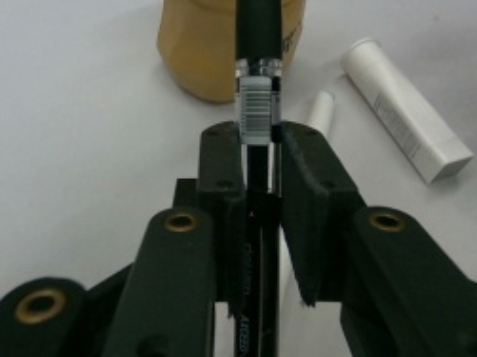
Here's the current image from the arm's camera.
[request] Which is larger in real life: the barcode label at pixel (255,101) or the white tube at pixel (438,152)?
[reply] white tube
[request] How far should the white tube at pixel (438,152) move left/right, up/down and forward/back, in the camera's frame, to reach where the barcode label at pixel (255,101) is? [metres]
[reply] 0.097 left, 0.018 up, 0.110 back
